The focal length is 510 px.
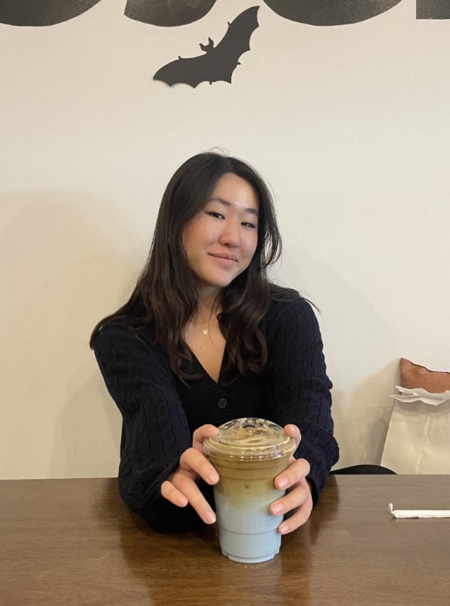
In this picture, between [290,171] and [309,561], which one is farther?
[290,171]

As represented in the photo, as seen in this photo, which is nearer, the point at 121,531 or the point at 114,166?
the point at 121,531

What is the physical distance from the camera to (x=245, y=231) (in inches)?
46.0

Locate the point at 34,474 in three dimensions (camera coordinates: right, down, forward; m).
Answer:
(-0.58, 0.52, 1.53)

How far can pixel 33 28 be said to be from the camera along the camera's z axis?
1442 mm

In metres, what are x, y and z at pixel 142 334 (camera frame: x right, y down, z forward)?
(-0.17, 0.07, 1.07)

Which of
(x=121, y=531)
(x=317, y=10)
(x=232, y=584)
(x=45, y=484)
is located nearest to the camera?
(x=232, y=584)

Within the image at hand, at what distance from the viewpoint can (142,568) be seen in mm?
612

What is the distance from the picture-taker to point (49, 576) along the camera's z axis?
0.60m

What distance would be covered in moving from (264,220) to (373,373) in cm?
61

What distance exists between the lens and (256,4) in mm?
1430

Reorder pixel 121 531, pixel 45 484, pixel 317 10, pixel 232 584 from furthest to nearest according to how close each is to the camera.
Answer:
pixel 317 10, pixel 45 484, pixel 121 531, pixel 232 584

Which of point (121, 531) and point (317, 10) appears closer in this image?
point (121, 531)

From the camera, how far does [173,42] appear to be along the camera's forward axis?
56.6 inches

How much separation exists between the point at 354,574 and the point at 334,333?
967 mm

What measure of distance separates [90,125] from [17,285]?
50 cm

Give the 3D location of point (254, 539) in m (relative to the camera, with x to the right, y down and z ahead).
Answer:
(0.04, 0.29, 0.62)

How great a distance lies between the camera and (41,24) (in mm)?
1440

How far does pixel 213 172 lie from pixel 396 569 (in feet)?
2.80

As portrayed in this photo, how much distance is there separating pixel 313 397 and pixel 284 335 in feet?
0.66

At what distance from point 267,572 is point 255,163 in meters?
1.12

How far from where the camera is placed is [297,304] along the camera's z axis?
1199mm

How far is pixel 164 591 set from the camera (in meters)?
0.56
